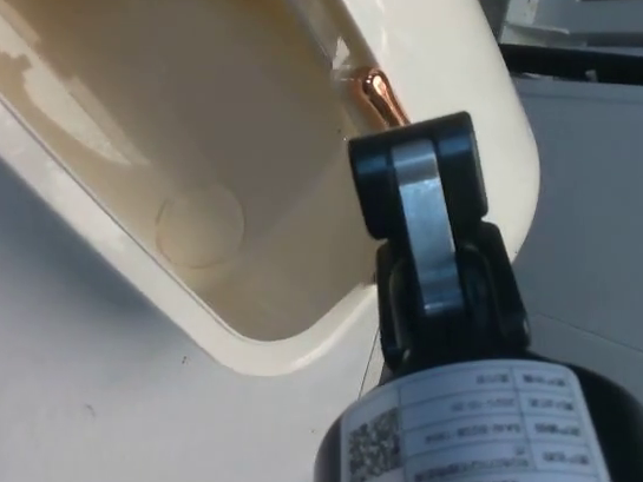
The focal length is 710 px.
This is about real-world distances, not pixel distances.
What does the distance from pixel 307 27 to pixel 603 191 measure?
1.011m

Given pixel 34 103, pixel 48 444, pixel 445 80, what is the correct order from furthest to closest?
1. pixel 48 444
2. pixel 34 103
3. pixel 445 80

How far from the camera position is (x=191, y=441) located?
1.951 ft

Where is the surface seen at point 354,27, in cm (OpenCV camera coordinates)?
(1.3, -8.4, 28.6)

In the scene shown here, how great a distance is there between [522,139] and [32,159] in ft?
0.830

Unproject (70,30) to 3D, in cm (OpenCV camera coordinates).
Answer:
(-16.3, -13.7, 47.9)

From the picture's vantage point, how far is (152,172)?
52.9cm

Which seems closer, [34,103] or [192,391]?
[34,103]

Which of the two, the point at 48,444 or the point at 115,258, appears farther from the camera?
the point at 48,444

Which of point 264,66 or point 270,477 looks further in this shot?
point 270,477

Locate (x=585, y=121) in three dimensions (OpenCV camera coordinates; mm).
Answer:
(444, -200, 1217)

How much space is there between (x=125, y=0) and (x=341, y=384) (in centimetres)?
38.1

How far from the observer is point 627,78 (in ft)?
4.008

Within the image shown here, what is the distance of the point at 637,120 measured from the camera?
114.4 centimetres

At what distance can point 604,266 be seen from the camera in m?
1.165

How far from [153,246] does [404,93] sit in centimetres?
29.0

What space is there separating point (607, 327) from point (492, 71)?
90.5 cm

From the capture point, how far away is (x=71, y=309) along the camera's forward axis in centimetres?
51.3

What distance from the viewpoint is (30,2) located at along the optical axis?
46.2cm

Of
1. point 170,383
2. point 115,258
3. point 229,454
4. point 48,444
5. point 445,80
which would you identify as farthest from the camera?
point 229,454

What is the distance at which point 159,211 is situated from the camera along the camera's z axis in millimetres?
537

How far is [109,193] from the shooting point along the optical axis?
1.687 feet

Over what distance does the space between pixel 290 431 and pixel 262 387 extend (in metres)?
0.060
